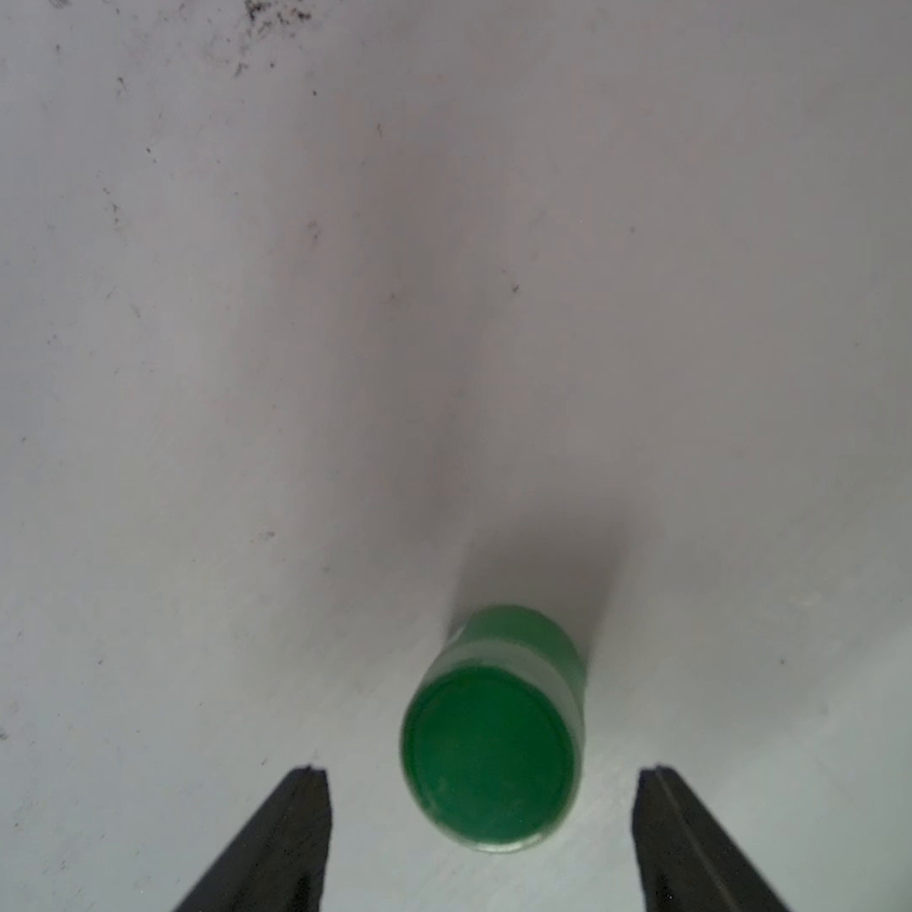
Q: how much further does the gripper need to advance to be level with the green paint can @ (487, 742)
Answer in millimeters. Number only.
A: 8
